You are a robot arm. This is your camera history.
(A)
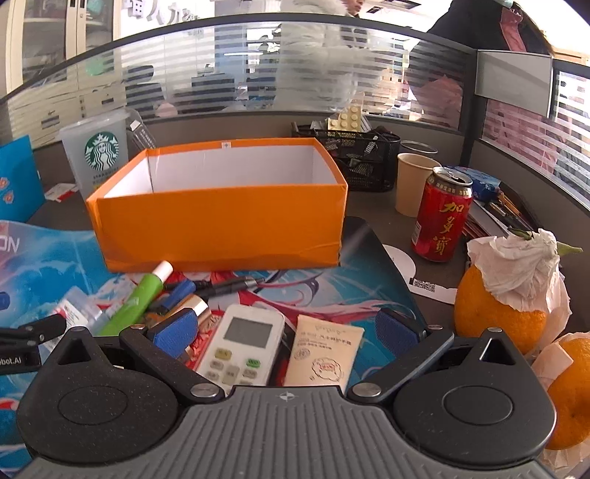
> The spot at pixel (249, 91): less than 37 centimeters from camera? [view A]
nope
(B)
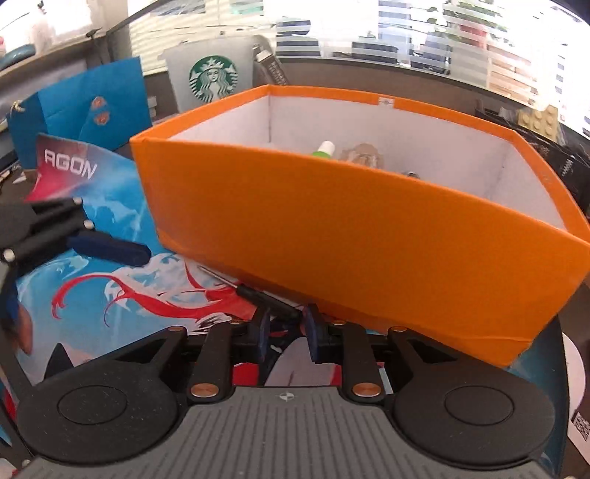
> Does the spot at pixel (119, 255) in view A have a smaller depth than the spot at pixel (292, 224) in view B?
nope
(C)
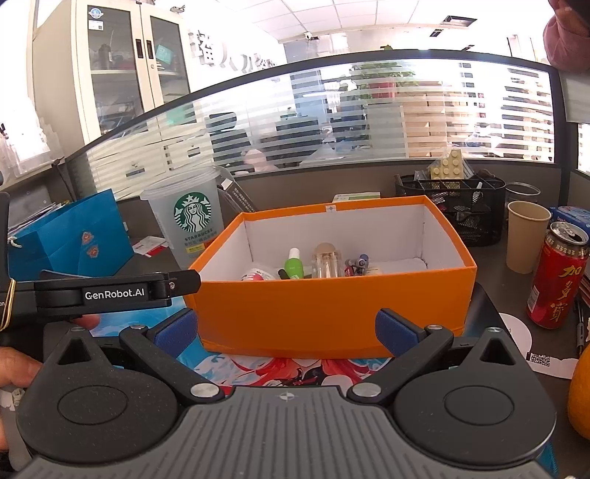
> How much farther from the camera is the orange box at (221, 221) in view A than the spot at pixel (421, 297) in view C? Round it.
5 centimeters
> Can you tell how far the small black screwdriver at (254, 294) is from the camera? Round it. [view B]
18 centimeters
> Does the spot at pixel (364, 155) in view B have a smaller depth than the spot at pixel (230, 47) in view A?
yep
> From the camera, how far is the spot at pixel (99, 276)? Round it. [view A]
29 centimeters
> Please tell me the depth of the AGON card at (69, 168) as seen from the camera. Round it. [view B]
36 centimeters
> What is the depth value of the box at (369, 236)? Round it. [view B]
12 centimeters
